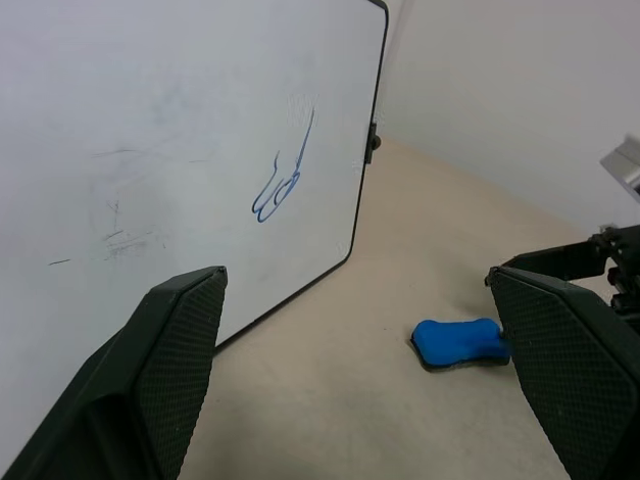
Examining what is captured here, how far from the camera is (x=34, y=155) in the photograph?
4.47 inches

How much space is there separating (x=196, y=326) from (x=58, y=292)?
7.8 cm

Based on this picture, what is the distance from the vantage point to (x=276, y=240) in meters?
0.245

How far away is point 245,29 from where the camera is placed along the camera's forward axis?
17.0 cm

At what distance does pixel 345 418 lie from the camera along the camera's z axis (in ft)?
0.712

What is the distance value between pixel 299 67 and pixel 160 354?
185 mm

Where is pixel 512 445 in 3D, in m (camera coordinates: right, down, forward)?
(0.111, 0.119, 0.228)

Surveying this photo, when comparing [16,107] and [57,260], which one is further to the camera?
[57,260]

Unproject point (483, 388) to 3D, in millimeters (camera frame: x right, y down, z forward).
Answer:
(108, 98, 263)

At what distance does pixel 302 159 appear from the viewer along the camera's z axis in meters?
0.243

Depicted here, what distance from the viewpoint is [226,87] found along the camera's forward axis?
171 millimetres

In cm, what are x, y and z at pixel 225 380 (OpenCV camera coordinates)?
(-5.2, 7.7, 21.8)

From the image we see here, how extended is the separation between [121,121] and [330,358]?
18.0cm

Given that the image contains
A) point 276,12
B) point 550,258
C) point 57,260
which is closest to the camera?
point 57,260

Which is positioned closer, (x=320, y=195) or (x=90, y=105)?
(x=90, y=105)

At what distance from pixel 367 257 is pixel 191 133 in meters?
0.239

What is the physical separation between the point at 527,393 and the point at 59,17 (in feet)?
0.500

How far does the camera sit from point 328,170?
278 millimetres

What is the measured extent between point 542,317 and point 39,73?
0.140 m

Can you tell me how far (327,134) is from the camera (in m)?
0.261

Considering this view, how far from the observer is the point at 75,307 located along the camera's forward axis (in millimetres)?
138

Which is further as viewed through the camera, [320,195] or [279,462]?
[320,195]

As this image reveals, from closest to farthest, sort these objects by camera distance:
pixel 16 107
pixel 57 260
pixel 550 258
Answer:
pixel 16 107
pixel 57 260
pixel 550 258
